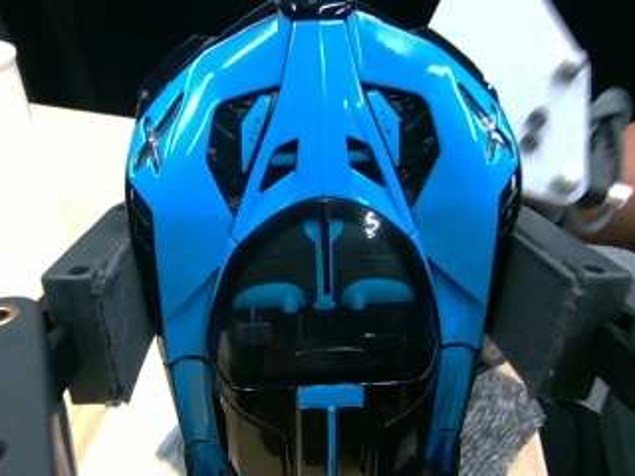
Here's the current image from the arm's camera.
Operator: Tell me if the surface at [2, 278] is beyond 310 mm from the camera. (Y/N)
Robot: N
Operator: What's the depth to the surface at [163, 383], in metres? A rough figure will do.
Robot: 0.23 m
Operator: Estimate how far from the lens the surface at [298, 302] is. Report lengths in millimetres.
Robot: 78 mm
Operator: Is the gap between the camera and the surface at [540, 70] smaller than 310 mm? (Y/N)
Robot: Y
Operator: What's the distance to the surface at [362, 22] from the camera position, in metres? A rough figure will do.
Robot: 0.07 m
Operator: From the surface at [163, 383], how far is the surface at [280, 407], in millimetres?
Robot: 176 mm
